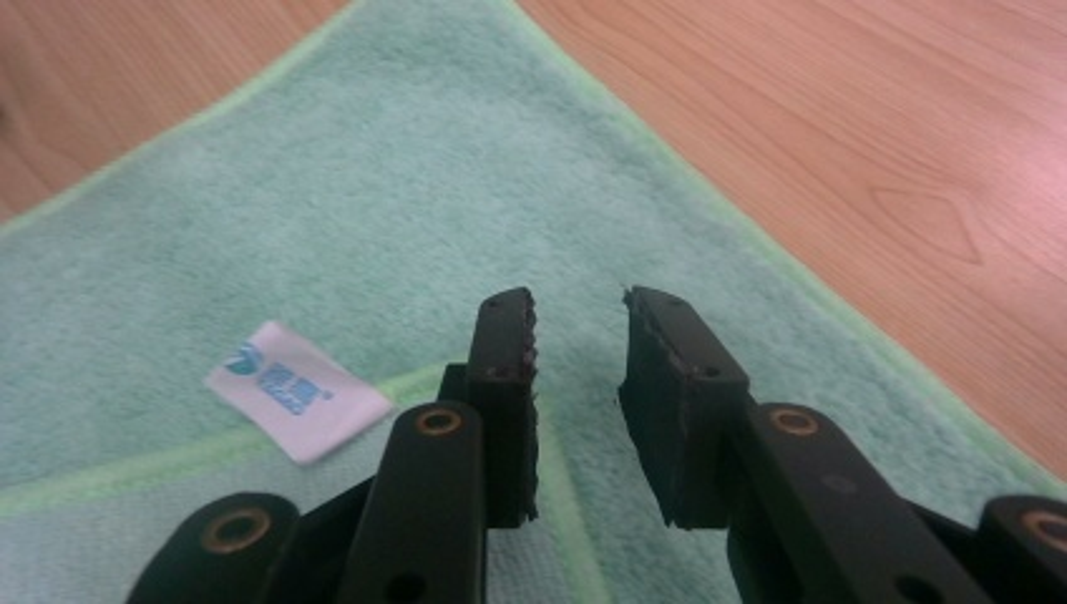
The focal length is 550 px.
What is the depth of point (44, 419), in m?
0.133
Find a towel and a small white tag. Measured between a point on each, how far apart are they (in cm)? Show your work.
Towel: pixel (424, 172), depth: about 15.8 cm
Small white tag: pixel (313, 406), depth: about 13.0 cm
Offset in the image plane: about 6.6 cm
Depth offset = 15.8 - 13.0 = 2.8 cm
Distance = sqrt(offset in the image plane^2 + depth offset^2) = sqrt(6.6^2 + 2.8^2) = 7.2 cm
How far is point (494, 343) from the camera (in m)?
0.083
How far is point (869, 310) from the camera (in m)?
0.133
